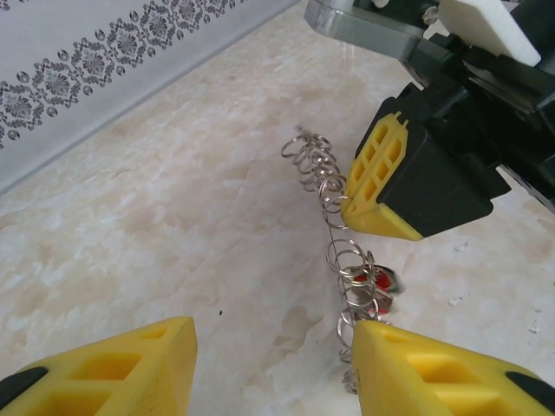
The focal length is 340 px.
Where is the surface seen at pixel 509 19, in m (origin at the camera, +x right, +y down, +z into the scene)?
(0.081, -0.065, 0.115)

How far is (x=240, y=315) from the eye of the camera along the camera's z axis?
11.75 inches

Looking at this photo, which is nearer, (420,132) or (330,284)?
(420,132)

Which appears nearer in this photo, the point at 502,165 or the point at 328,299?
the point at 502,165

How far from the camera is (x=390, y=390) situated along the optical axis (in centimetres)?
6.7

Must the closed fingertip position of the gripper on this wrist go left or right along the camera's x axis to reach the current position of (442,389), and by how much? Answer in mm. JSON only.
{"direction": "right", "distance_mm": 29}

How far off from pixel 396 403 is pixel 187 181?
14.88 inches

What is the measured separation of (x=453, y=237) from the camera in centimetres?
30.4

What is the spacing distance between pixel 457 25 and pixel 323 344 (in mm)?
228

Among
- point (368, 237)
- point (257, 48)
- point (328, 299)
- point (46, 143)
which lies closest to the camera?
point (328, 299)

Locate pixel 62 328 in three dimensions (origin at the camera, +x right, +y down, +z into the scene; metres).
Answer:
(-0.200, 0.113, 0.324)

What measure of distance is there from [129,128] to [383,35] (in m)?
0.46

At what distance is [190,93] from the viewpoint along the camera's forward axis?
53.3cm

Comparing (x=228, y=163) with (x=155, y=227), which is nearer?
(x=155, y=227)

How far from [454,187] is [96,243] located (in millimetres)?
363

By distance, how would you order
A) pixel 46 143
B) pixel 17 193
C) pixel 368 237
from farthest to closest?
pixel 46 143 > pixel 17 193 > pixel 368 237

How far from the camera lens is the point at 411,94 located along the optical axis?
16.4 centimetres

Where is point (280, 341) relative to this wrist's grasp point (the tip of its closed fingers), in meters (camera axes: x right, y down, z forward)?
(0.006, 0.072, 0.185)

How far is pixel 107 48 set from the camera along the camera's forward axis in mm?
508

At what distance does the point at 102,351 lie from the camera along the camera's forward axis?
0.07m

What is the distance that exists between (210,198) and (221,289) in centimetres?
11.5

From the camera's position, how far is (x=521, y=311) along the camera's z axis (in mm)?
257

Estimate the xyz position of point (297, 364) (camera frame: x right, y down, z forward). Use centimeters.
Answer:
(2.0, 12.0, 26.6)

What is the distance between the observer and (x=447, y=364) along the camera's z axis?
71 mm

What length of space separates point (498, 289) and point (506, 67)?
0.690ft

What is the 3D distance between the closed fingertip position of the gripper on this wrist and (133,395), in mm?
44

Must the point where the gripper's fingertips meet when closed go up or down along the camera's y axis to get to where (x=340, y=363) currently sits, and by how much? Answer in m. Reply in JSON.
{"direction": "down", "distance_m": 0.083}
